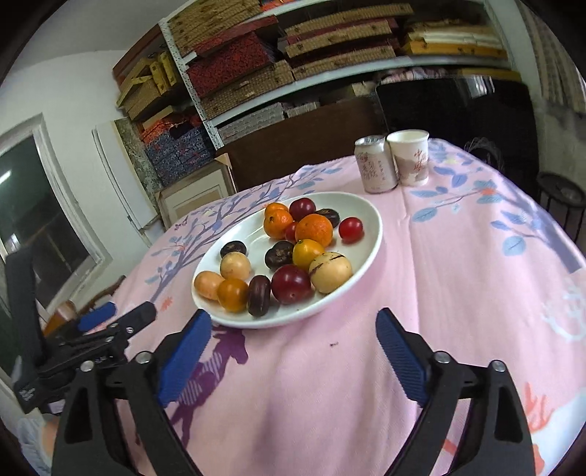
[request] If you stood beside the camera facing the same way as the lens, which side is the paper cup on, left or right?
[reply] right
[request] Would a person facing the camera need to reach to their left to get the paper cup?
[reply] yes
[request] Calling sorted(objects, key=lambda o: o.y) on pixel coordinates with y pointing down, which is first, the paper cup or the orange at [314, 227]?
[reply] the paper cup
